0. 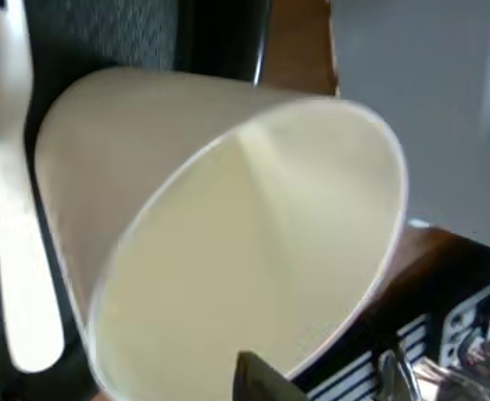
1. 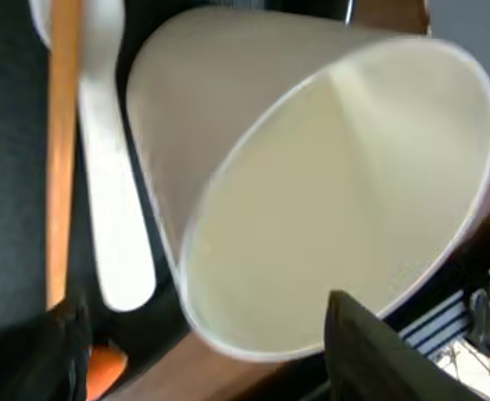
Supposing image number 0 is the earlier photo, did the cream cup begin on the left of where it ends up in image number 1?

Yes.

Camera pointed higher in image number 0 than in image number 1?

Yes.

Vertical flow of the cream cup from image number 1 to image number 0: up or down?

Down.

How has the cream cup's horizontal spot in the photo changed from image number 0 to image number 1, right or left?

Right.

